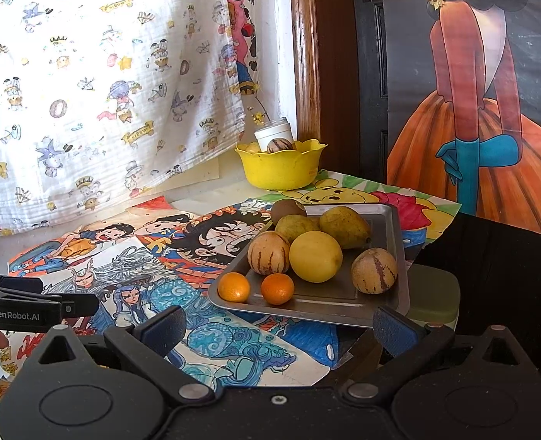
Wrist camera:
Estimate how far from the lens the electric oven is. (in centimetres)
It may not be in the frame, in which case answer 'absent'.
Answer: absent
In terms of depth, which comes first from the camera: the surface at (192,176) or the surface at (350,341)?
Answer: surface at (350,341)
